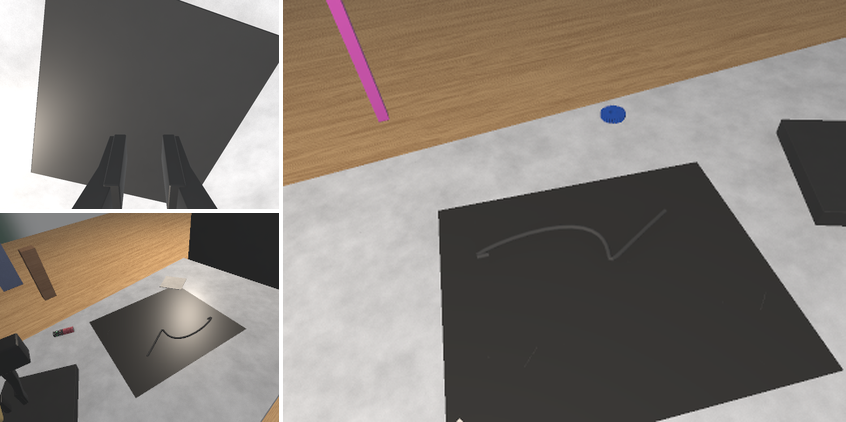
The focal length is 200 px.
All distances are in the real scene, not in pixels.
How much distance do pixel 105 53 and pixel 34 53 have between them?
3.19 inches

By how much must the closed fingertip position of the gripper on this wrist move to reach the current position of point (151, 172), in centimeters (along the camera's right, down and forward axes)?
(1.0, 5.0, 9.9)

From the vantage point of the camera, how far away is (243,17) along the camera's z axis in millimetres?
180

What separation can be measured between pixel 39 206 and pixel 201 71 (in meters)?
0.299

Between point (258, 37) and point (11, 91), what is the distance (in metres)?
0.241

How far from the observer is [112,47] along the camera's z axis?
16.5cm

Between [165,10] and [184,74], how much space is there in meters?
0.053

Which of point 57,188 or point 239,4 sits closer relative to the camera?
point 239,4

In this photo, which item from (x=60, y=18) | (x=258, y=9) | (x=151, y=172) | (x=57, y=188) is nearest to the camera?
(x=60, y=18)

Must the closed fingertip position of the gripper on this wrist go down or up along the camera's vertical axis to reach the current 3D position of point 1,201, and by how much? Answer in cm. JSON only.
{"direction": "down", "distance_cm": 11.5}

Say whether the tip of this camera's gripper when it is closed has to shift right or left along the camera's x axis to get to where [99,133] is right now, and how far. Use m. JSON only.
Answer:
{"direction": "left", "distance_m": 0.043}

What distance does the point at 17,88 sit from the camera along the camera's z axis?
21.5 centimetres

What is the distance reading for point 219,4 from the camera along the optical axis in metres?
0.176

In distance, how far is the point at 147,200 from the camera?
0.289 meters

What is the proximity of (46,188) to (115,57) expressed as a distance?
0.223 m

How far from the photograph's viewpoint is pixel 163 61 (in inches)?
6.69

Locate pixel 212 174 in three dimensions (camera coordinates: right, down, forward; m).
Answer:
(0.095, 0.092, 0.265)

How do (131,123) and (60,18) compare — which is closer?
(60,18)

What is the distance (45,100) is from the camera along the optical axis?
7.41 inches

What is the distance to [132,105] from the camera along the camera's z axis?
0.620ft

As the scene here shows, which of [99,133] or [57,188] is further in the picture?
[57,188]

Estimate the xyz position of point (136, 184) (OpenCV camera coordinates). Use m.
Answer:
(-0.003, 0.093, 0.235)

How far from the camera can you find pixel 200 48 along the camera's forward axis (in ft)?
0.540

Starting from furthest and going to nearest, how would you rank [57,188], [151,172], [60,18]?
[57,188]
[151,172]
[60,18]

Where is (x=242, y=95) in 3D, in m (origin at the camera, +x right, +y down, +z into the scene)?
(0.093, -0.008, 0.182)

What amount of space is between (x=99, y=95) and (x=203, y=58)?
9.7cm

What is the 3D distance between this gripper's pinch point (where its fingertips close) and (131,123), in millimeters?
71
